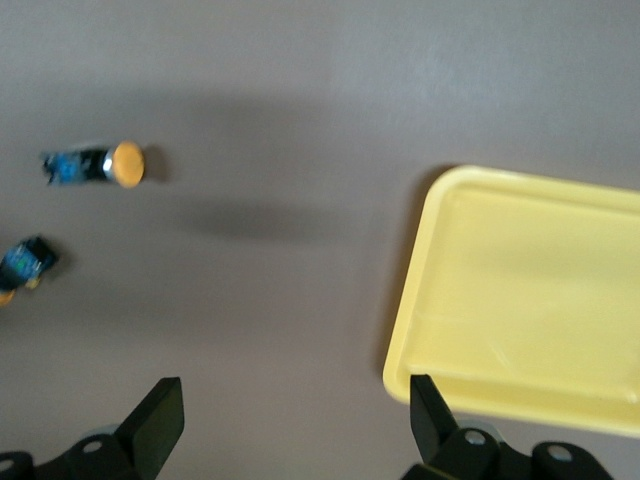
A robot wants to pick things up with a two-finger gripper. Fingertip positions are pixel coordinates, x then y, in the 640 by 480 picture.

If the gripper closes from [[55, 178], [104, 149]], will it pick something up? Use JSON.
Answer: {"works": false, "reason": "finger_hits_object"}

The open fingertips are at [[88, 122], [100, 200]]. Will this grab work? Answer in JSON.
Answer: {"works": true}

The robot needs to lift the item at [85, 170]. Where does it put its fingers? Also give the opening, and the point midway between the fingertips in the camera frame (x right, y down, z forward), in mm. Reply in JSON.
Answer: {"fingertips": [[96, 135], [105, 188]], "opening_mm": 50, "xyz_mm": [-212, -76, 368]}

